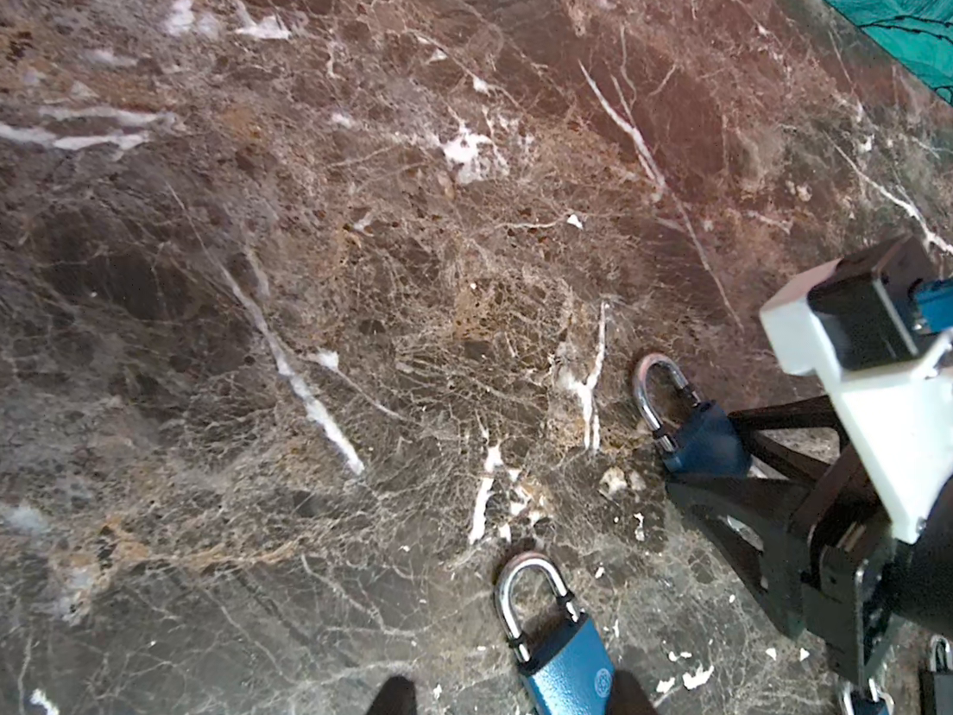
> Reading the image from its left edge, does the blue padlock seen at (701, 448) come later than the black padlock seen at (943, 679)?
no
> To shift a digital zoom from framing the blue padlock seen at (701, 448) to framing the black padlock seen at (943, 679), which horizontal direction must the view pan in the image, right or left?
right
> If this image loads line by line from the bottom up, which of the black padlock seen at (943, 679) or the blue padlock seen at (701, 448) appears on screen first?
the black padlock
